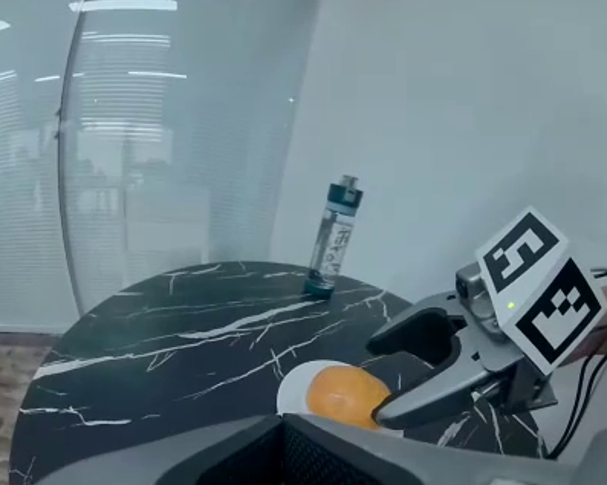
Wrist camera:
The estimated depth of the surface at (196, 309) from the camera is 35.7 cm.
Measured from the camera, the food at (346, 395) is 18.4 cm away.
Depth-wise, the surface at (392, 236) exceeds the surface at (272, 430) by 72.8 cm.
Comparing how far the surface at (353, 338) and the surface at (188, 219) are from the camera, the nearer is the surface at (353, 338).
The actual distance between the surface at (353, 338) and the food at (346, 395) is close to 20.2 cm.
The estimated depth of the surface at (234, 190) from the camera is 117.0 cm.
